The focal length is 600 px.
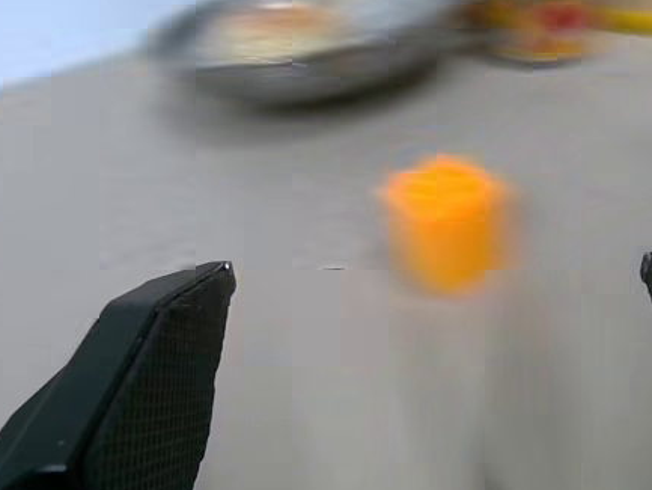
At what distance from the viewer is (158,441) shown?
0.237 ft

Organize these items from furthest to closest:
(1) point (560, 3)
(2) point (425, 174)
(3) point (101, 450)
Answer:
(1) point (560, 3) → (2) point (425, 174) → (3) point (101, 450)

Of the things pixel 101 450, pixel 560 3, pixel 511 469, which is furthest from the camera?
pixel 560 3

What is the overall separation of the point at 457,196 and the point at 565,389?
0.075m

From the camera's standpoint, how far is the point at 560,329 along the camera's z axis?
0.633 feet

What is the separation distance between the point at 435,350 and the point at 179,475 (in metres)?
0.132

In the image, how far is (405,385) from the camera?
187 mm

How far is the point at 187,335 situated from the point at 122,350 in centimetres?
1.3

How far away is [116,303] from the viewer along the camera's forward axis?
0.263 ft

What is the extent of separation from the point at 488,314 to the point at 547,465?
64 millimetres

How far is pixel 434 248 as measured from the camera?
213 millimetres

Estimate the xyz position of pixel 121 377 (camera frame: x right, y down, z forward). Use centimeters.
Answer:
(-2.2, 1.5, 6.7)

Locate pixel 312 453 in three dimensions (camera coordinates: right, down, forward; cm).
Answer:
(-0.4, 6.0, 17.1)

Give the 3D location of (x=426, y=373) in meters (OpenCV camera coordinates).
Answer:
(0.033, 0.041, 0.190)

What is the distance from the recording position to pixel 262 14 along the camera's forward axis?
1.312ft

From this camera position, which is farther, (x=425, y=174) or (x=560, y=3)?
(x=560, y=3)

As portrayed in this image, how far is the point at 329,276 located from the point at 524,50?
220 mm

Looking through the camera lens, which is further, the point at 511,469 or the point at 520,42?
the point at 520,42

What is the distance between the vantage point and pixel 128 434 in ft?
0.217

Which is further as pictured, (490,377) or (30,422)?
(490,377)

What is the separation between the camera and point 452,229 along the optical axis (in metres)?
0.210

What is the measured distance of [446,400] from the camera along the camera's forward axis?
17.9 cm

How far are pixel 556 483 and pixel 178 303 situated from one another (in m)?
0.116
